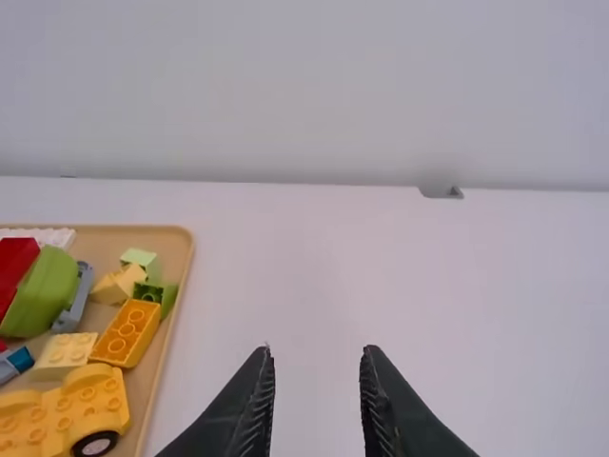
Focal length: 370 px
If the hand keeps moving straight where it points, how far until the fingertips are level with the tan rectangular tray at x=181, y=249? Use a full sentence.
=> In the pointing direction, the distance still to close between the jaws and the tan rectangular tray is 31.2 cm.
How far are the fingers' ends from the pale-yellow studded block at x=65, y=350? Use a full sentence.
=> The separation between the fingertips and the pale-yellow studded block at x=65, y=350 measures 29.9 cm.
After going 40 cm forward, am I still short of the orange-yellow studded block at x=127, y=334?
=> no
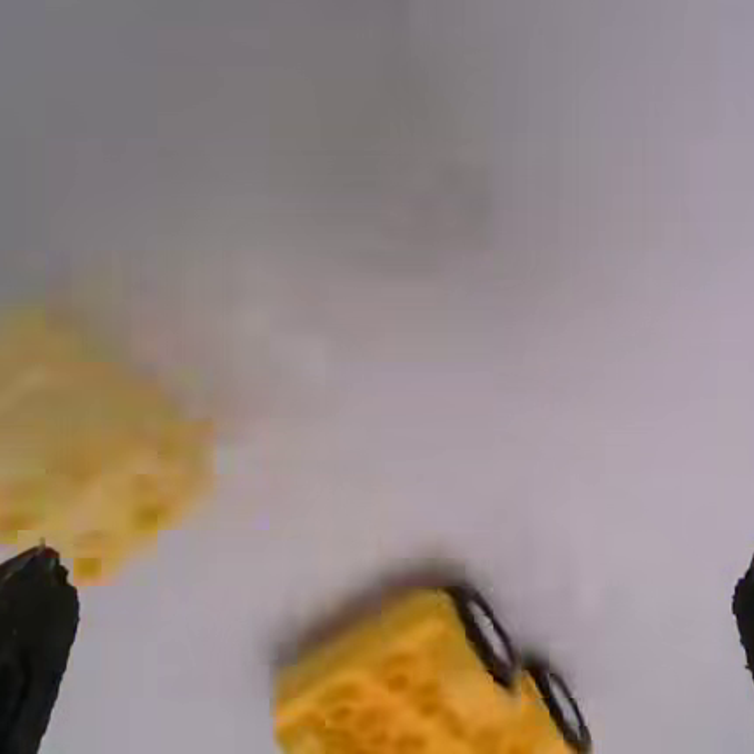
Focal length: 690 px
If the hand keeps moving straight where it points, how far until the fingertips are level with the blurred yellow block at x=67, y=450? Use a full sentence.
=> In the pointing direction, the distance still to close between the jaws and the blurred yellow block at x=67, y=450 is 3.1 cm.
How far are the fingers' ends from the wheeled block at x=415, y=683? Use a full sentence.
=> The separation between the fingertips and the wheeled block at x=415, y=683 measures 8.6 cm.
